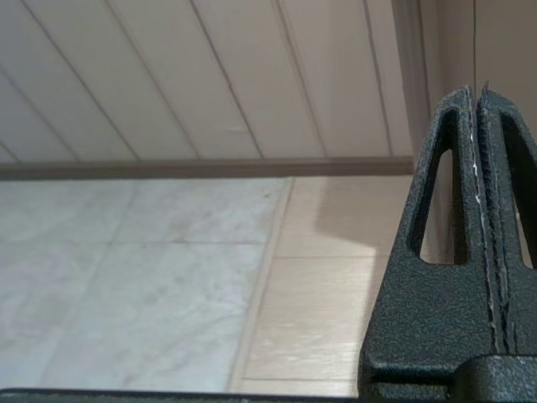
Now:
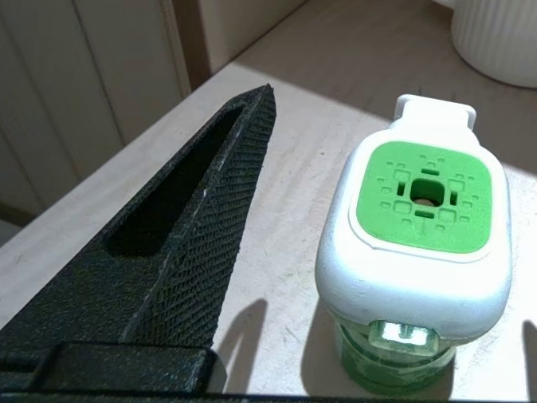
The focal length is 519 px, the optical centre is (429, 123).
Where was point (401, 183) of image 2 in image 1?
out of view
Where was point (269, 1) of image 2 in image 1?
out of view
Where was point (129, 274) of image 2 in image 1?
on the gripper
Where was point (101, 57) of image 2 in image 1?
out of view
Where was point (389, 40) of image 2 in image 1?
out of view
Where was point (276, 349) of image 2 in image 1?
out of view
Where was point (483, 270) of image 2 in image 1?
out of view
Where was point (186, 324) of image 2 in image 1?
on the gripper
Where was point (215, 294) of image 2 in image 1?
on the gripper
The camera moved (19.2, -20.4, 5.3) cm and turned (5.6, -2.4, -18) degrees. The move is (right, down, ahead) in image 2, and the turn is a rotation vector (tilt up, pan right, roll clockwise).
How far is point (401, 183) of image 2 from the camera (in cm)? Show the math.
Same point in image 1: out of view, so can't triangulate
Depth by eye ≈ 13.5 cm
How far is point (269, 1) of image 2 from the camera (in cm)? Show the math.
Same point in image 1: out of view, so can't triangulate
Depth by eye ≈ 30.5 cm
